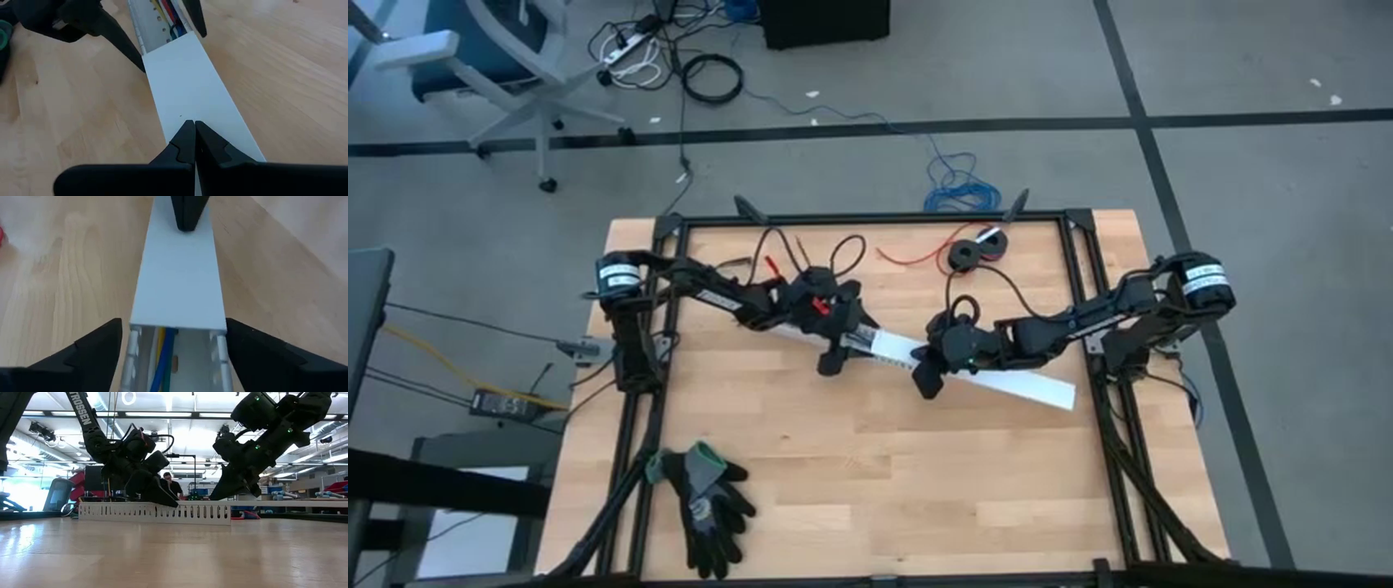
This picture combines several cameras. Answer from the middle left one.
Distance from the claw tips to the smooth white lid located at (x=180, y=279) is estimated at 2.7 centimeters.
